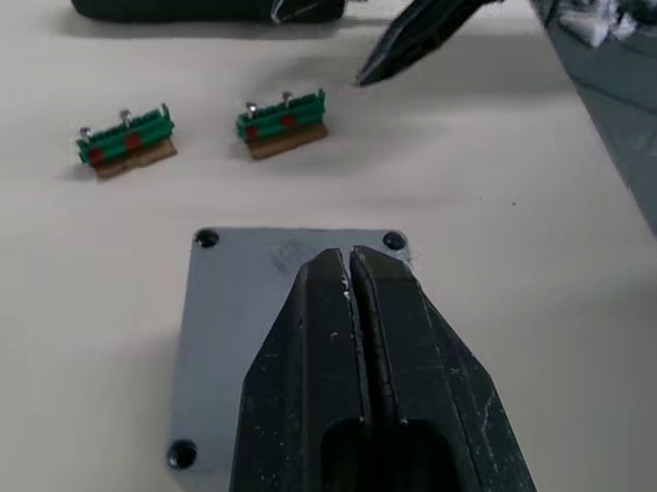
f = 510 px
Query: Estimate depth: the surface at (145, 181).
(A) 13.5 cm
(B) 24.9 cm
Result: B
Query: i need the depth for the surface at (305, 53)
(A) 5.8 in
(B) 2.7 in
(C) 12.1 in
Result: C
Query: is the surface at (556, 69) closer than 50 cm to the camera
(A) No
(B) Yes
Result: B
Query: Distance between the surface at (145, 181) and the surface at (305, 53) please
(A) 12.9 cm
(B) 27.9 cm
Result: A
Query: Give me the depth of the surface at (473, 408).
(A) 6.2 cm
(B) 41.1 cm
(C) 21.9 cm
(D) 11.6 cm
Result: A
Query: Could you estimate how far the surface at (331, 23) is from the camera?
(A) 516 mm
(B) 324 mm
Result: B
